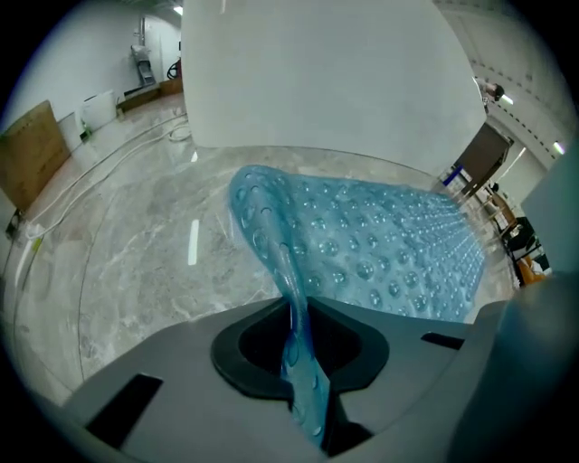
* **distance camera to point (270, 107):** 9.2 in
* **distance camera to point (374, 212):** 9.5 in
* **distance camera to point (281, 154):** 11.9 in
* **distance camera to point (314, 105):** 9.8 in
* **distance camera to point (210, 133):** 9.7 in
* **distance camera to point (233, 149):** 11.1 in
